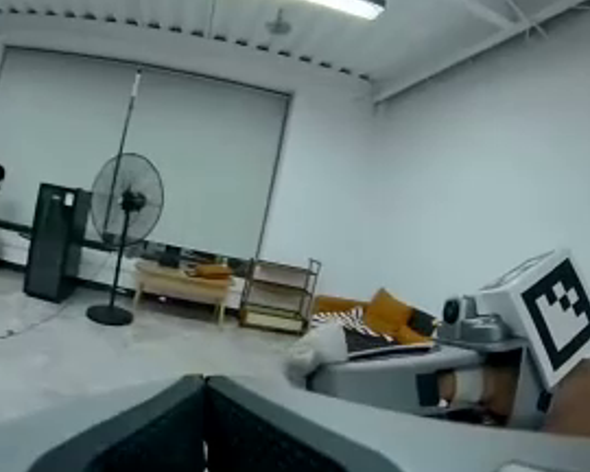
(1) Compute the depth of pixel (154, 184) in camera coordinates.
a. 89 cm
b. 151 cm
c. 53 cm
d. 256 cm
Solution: d
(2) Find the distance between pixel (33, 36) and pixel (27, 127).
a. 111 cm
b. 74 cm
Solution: a
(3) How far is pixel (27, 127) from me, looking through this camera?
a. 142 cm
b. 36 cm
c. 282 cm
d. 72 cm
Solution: c
